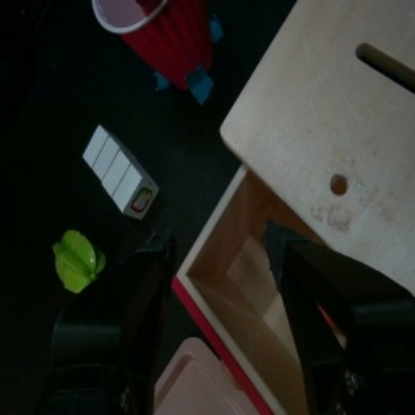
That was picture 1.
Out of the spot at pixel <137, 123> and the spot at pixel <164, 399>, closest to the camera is the spot at pixel <164, 399>.
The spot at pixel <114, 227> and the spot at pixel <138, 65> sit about 0.200 meters from each other.
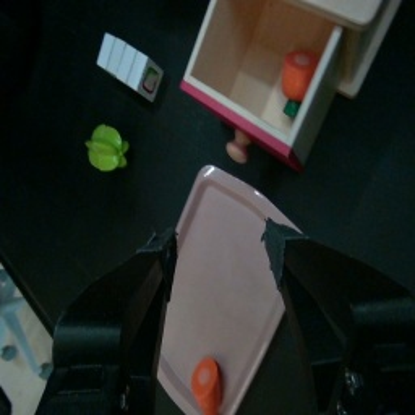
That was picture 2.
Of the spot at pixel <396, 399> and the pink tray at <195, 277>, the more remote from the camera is the pink tray at <195, 277>.
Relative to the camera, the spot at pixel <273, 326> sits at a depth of 0.340 meters.
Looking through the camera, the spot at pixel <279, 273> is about 0.127 meters away.
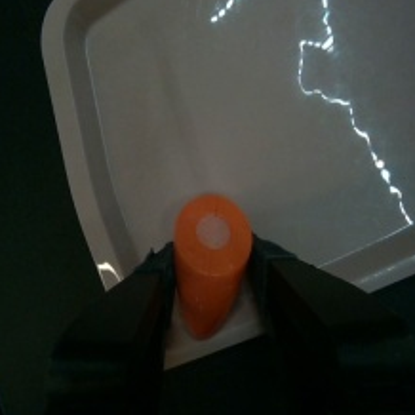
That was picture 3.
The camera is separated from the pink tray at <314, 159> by 0.149 meters.
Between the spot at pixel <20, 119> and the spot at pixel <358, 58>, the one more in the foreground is the spot at pixel <358, 58>.
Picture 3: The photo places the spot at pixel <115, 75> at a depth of 0.163 meters.
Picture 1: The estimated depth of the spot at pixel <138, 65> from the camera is 0.412 meters.
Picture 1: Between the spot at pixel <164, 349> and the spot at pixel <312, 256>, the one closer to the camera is the spot at pixel <312, 256>.
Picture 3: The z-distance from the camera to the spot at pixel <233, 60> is 0.154 meters.
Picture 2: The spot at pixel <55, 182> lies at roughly 0.528 meters from the camera.
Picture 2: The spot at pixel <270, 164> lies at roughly 0.352 meters from the camera.
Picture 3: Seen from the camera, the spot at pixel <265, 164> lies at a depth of 0.152 meters.
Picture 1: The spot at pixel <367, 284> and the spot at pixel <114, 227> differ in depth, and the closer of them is the spot at pixel <367, 284>.
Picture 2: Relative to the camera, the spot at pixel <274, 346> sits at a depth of 0.343 meters.
